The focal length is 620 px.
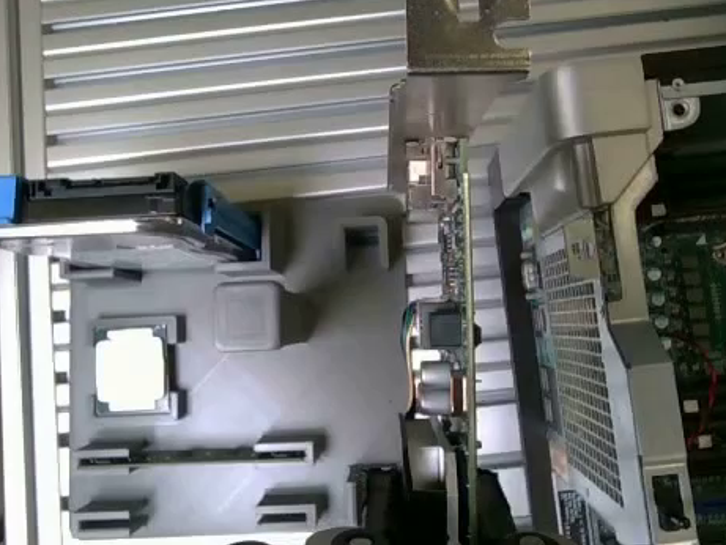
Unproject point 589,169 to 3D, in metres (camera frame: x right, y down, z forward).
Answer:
(0.089, -0.040, 0.238)

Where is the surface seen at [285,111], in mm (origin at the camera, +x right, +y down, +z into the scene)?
(-53, -110, 422)

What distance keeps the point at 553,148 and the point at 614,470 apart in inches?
5.28

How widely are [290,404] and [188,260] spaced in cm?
11.3

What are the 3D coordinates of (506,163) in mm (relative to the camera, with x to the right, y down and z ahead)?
(77, -59, 331)

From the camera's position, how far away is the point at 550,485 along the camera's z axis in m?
0.371

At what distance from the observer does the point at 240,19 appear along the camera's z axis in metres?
0.426

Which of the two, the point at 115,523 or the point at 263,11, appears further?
the point at 263,11

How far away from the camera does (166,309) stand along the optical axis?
1.327ft

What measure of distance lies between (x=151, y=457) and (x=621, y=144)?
31.5cm

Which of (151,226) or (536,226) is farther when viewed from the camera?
(536,226)

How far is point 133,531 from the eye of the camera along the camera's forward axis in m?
0.375

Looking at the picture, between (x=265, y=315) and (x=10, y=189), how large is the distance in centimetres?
11.5

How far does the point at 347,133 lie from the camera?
0.416 meters

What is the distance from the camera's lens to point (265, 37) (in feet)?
1.385

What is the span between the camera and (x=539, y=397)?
0.375 m

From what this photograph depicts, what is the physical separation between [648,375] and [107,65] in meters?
0.393

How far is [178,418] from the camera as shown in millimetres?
392

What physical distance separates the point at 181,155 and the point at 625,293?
0.302m

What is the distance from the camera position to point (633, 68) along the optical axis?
0.233 meters

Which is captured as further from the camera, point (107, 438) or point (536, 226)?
point (107, 438)

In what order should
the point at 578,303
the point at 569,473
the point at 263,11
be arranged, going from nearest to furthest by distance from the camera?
1. the point at 578,303
2. the point at 569,473
3. the point at 263,11

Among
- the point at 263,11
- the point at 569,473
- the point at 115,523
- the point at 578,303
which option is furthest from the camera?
the point at 263,11
